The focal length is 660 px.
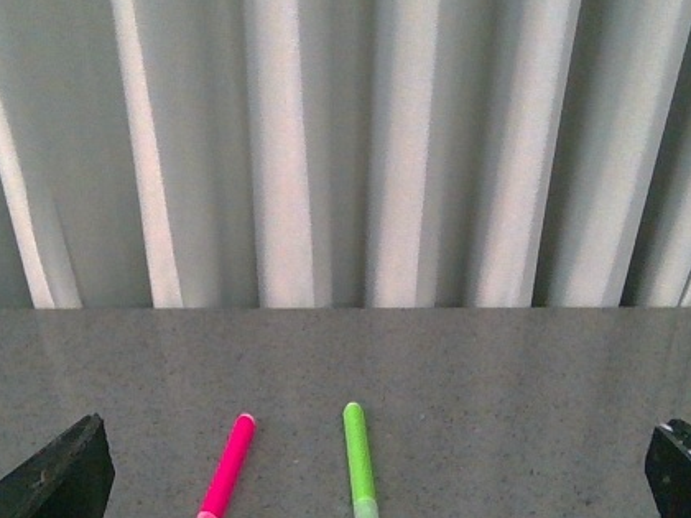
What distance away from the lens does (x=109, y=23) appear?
56.9 cm

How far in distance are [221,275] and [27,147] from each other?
227 mm

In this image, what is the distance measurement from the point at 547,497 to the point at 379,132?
340 mm

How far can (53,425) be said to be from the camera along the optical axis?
500 mm

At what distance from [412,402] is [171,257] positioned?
0.905ft

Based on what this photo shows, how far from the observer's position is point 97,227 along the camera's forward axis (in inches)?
26.01

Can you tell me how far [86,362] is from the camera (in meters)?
0.580

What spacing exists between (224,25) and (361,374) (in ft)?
1.087

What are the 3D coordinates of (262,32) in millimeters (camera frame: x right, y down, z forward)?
(-69, -188, 550)

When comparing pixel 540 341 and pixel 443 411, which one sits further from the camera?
pixel 540 341

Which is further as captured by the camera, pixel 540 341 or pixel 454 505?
pixel 540 341

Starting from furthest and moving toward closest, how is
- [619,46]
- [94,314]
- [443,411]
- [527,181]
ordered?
1. [94,314]
2. [527,181]
3. [619,46]
4. [443,411]

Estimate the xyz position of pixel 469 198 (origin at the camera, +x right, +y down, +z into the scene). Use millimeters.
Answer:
(123, -60, 662)

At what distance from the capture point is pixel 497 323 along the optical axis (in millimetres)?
651

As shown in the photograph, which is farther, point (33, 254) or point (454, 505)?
point (33, 254)

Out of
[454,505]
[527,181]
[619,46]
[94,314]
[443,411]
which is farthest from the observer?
[94,314]

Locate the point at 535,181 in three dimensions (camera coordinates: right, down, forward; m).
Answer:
(0.172, -0.070, 0.606)

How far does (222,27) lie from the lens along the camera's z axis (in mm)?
587

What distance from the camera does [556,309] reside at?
2.215 feet

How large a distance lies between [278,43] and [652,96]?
314 millimetres

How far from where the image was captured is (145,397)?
535 mm

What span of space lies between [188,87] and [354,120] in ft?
0.510

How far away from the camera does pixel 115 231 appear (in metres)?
0.667
